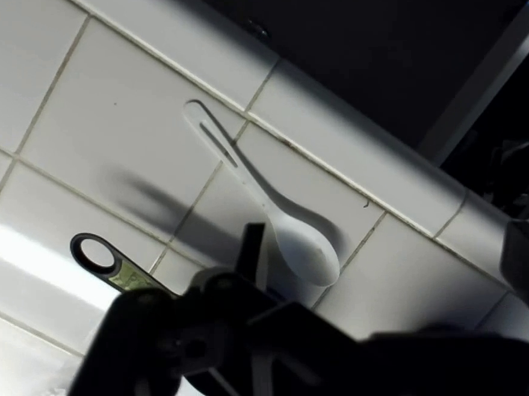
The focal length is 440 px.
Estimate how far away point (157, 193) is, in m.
0.294
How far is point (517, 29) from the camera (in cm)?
41.5
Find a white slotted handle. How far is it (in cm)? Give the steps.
Location: (197, 117)
Edge pixels: (186, 103), (274, 212)
Size in pixels = sqrt((274 - 186)^2 + (212 - 103)^2) = 140 px
Actual size: about 9.1 cm
Distance from the camera = focal length * actual size / size in pixels = 440 * 9.1 / 140 = 28.6 cm
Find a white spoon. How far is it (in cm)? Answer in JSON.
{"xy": [307, 250], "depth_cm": 30.7}
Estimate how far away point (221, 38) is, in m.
0.268
